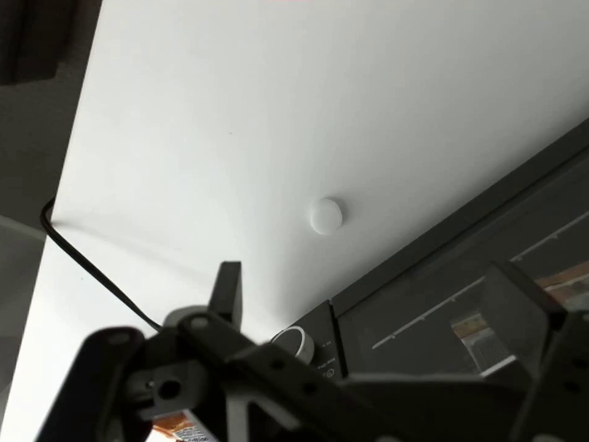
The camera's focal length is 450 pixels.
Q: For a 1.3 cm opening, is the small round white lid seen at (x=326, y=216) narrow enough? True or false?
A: False.
